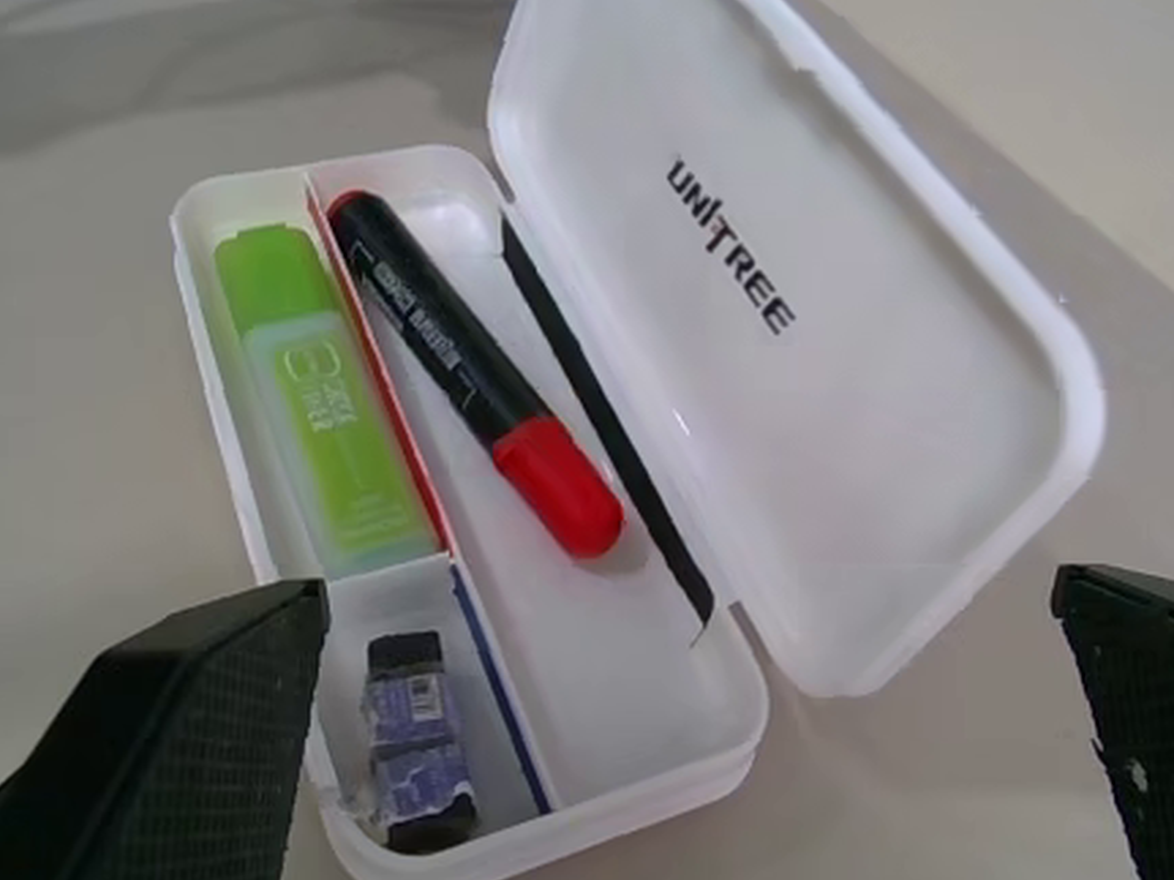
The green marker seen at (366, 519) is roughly 2.6 cm across.
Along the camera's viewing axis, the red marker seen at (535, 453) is 25.7 cm out.
